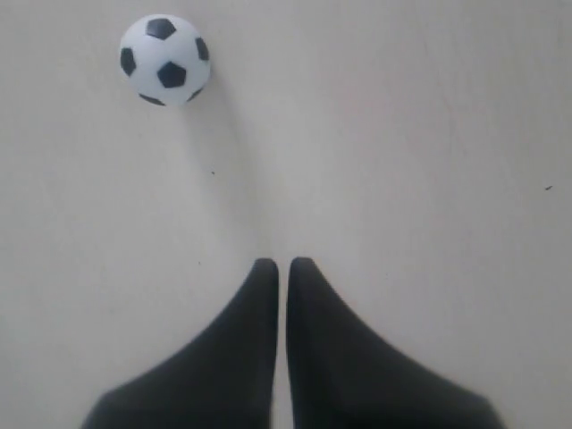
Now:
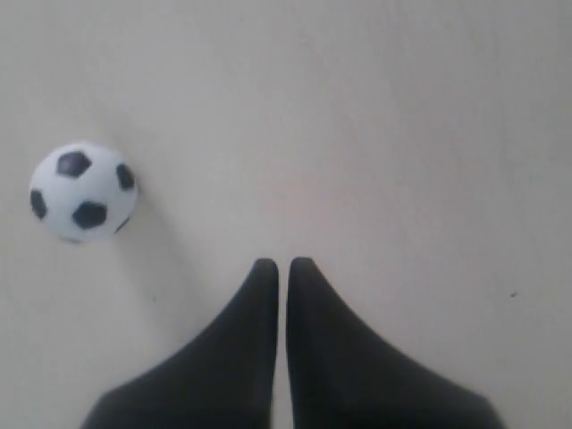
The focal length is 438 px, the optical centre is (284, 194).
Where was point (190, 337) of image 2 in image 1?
[240, 214]
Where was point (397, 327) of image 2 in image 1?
[432, 216]
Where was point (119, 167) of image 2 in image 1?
[198, 39]
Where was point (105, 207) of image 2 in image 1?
[185, 71]
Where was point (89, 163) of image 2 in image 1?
[174, 29]
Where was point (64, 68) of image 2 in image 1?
out of view
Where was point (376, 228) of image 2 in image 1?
[427, 118]
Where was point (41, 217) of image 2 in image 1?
[129, 73]
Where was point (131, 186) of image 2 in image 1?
[207, 59]
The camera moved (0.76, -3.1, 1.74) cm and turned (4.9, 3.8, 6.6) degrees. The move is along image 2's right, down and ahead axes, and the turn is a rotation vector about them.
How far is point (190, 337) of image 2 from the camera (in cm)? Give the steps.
Match in image 1: (240, 214)
Lens distortion: small
Without the rotation = (240, 214) rotated by (-4.9, -3.8, -6.6) degrees = (215, 259)
Disparity in y = 259 - 337 = -78 px
Pixels from centre = 259 - 194 = 65 px
Depth = (focal length * move down - pixels from centre * move ahead) / disparity = (438 * (-3.1) - 65 * 1.74) / (-78) = (-1357.8 - 113.1) / (-78) = -1470.9 / (-78) = 18.9 cm
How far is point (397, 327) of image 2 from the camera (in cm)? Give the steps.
Match in image 1: (432, 216)
Lens distortion: small
Without the rotation = (432, 216) rotated by (-4.9, -3.8, -6.6) degrees = (405, 238)
Disparity in y = 238 - 327 = -89 px
Pixels from centre = 238 - 194 = 44 px
Depth = (focal length * move down - pixels from centre * move ahead) / disparity = (438 * (-3.1) - 44 * 1.74) / (-89) = (-1357.8 - 76.56) / (-89) = -1434.36 / (-89) = 16.1 cm
